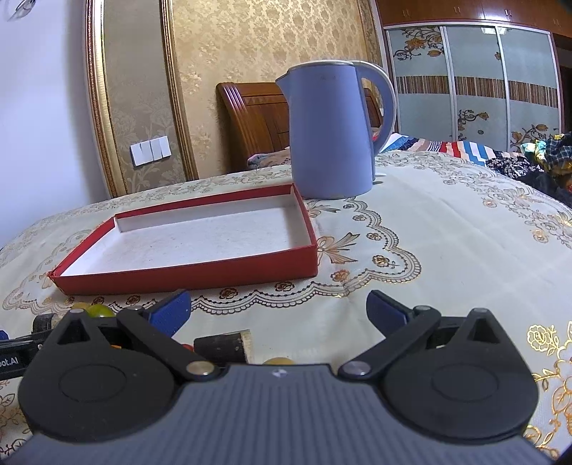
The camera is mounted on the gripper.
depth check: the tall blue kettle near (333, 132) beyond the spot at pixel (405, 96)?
Nope
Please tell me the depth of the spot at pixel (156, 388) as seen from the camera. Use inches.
About 1.8 in
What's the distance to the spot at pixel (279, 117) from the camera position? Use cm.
About 143.0 cm
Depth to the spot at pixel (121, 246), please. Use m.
About 0.366 m
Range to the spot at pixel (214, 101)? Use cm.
About 121.7 cm
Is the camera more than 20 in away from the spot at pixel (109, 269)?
Nope
